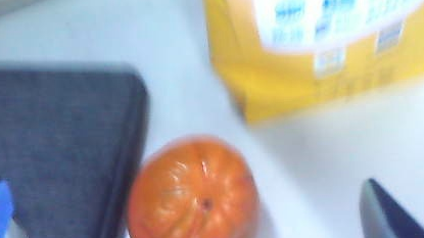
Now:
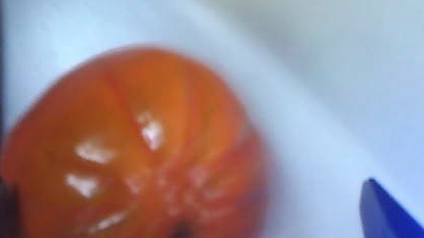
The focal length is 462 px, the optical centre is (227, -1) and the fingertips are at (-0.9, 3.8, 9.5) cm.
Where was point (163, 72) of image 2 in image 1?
[215, 145]
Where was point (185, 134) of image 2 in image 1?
[218, 168]
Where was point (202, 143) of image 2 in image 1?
[224, 173]
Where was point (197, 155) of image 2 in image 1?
[221, 177]
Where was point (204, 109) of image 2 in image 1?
[228, 161]
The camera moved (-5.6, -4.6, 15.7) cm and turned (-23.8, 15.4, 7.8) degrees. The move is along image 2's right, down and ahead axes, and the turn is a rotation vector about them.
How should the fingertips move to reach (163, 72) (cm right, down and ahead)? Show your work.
Same point in image 1: (215, 145)
Lens distortion: small
Without the rotation = (215, 145) rotated by (23.8, -15.4, -7.8) degrees = (96, -42)
Disparity in y = -42 - 72 = -114 px
Pixels from centre = -42 - (-1) = -41 px
Depth = (focal length * move down - pixels from centre * move ahead) / disparity = (462 * (-4.6) - (-41) * 15.7) / (-114) = (-2125.2 - (-643.7)) / (-114) = -1481.5 / (-114) = 13.0 cm
Right of the camera = (x - centre x) * depth / focal length = (163 - 227) * 13.0 / 462 = -1.8 cm
Down from the camera = (y - centre y) * depth / focal length = (72 - (-1)) * 13.0 / 462 = 2.1 cm
Offset = (right, down, depth) - fingertips = (-1.8, 2.1, 13.0) - (-0.9, 3.8, 9.5) = (-0.9, -1.7, 3.5) cm
Would closing now pinch that exact spot? no
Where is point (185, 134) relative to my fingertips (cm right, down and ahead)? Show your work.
Same point in image 1: (218, 168)
Lens distortion: small
Without the rotation = (218, 168) rotated by (23.8, -15.4, -7.8) degrees = (103, -21)
Disparity in y = -21 - 134 = -155 px
Pixels from centre = -21 - (-1) = -20 px
Depth = (focal length * move down - pixels from centre * move ahead) / disparity = (462 * (-4.6) - (-20) * 15.7) / (-155) = (-2125.2 - (-314)) / (-155) = -1811.2 / (-155) = 11.7 cm
Right of the camera = (x - centre x) * depth / focal length = (185 - 227) * 11.7 / 462 = -1.1 cm
Down from the camera = (y - centre y) * depth / focal length = (134 - (-1)) * 11.7 / 462 = 3.4 cm
Offset = (right, down, depth) - fingertips = (-1.1, 3.4, 11.7) - (-0.9, 3.8, 9.5) = (-0.2, -0.4, 2.2) cm
Would closing now pinch that exact spot? no
